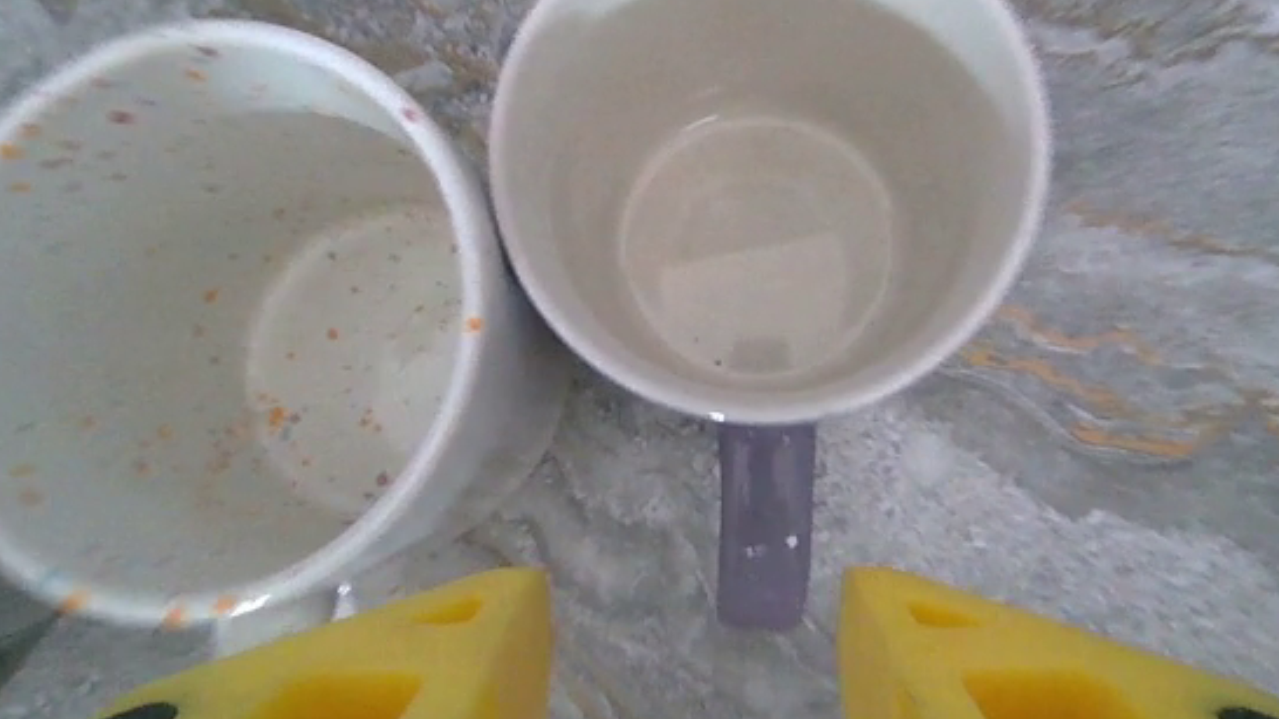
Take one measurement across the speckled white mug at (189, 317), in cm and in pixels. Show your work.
Actual span ≈ 9.2 cm
Endpoints: (37, 87), (360, 575)
Span in the image = √((360 - 37)² + (575 - 87)²) = 585 px
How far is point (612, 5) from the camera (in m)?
0.15
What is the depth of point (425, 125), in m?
0.14
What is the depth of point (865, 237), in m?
0.22
